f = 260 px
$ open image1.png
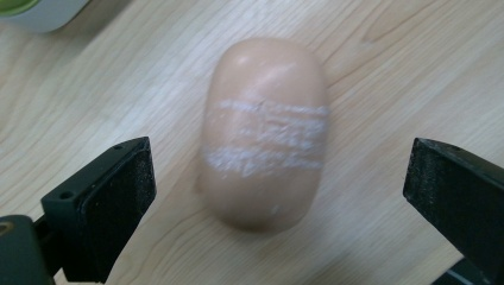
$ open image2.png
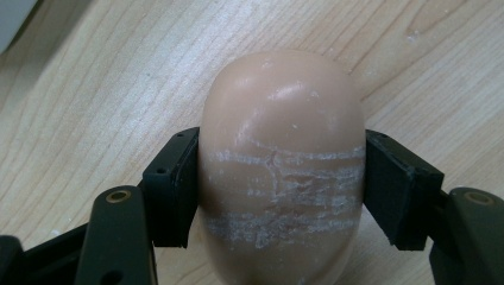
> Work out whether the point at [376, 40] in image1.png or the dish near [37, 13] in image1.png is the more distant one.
the point at [376, 40] in image1.png
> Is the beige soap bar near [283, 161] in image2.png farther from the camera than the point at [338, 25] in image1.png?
no
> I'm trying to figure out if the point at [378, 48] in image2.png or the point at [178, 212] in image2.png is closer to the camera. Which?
the point at [178, 212] in image2.png
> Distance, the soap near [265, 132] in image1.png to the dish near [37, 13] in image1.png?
about 10.8 centimeters
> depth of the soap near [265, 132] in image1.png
about 10.7 centimeters
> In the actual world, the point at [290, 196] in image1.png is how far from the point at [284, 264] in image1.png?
about 5.2 centimeters
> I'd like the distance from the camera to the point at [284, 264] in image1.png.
about 14.1 centimeters
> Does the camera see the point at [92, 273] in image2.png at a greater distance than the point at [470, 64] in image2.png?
no
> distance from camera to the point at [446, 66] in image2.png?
about 9.5 centimeters
